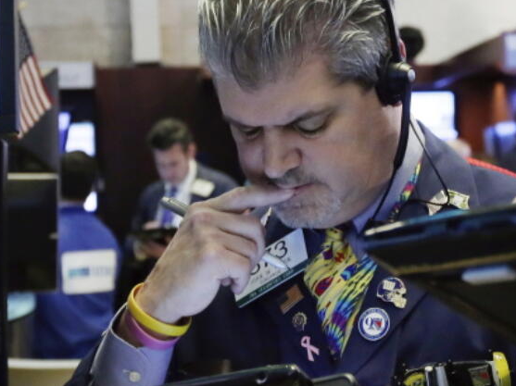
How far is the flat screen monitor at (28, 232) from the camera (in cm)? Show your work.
Endpoints: (31, 172), (31, 292)
True size ≈ 37.2 cm
Apparent size = 292 − 172 = 120 px
Focal length ≈ 1120 px
Depth = focal length × true size / apparent size = 1120 × 37.2 / 120 = 347.2 cm
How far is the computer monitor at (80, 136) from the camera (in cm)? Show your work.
Endpoints: (91, 121), (91, 155)
True size ≈ 30.7 cm
Apparent size = 155 − 121 = 34 px
Depth = focal length × true size / apparent size = 1120 × 30.7 / 34 = 1011.3 cm
